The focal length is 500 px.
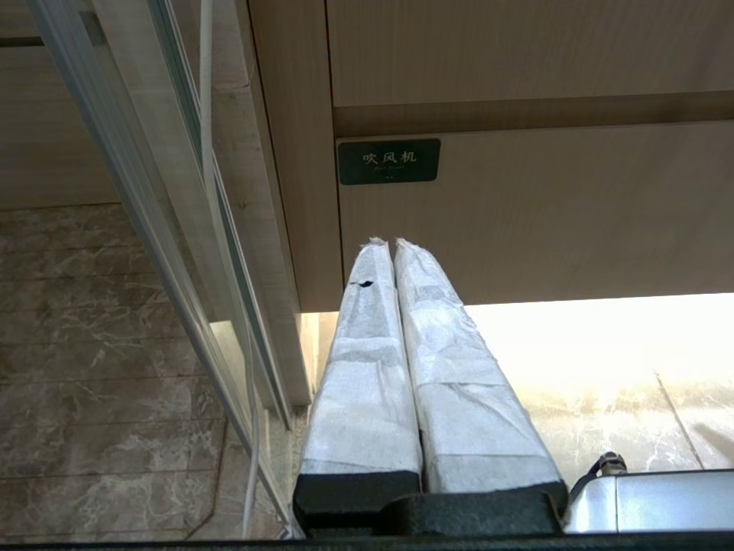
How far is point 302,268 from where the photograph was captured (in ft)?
1.96

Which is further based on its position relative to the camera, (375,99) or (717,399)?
(717,399)

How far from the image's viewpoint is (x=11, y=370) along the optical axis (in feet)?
2.65

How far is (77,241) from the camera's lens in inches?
40.29

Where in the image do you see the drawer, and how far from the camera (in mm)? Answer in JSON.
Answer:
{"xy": [584, 207], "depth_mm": 556}

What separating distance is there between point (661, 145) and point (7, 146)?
1.15 metres

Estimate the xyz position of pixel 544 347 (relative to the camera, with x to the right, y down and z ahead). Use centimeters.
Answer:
(30.7, 12.5, 87.1)

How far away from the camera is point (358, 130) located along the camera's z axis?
0.47 metres

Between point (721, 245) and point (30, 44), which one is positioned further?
point (30, 44)

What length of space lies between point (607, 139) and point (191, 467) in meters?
0.67

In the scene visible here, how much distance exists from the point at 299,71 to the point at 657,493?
1.686ft

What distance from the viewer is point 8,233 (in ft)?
3.44

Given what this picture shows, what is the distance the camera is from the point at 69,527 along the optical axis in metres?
0.64

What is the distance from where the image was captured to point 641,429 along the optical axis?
77.2 centimetres

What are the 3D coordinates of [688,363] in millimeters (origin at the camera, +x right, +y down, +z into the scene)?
(541, 149, 848)

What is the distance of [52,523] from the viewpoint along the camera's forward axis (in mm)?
645

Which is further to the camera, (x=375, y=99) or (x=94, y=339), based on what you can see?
(x=94, y=339)

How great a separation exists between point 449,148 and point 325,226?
0.16 m
